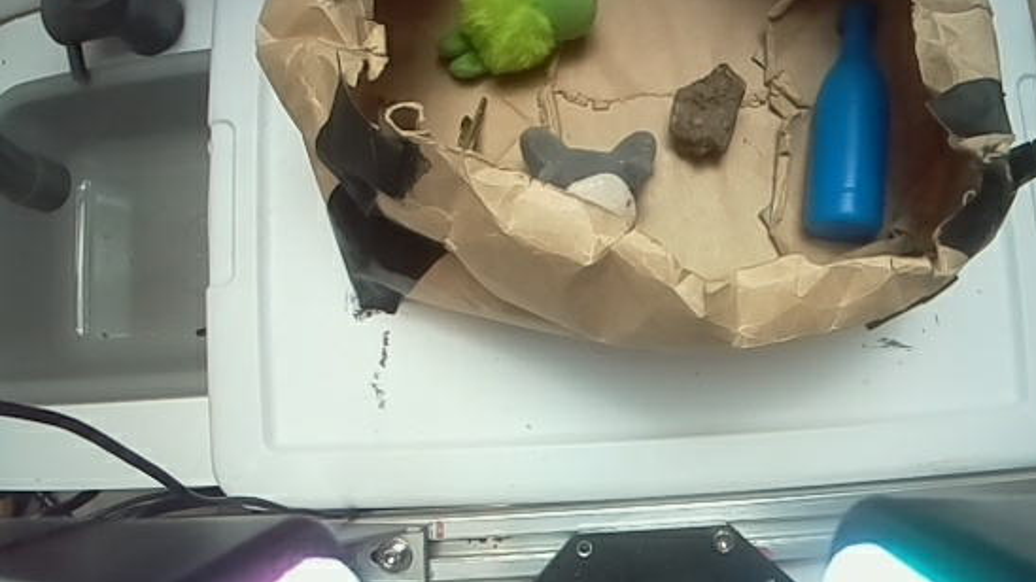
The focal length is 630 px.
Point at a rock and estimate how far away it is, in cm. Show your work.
Location: (706, 112)
Edges: (691, 159), (717, 66)
Size in the image = sqrt((717 - 691)^2 + (159 - 66)^2) = 97 px
True size: about 4.1 cm
Depth = focal length * true size / size in the image = 630 * 4.1 / 97 = 26.6 cm
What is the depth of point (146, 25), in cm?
29.2
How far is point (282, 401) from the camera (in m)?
0.291
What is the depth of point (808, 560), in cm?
28.0
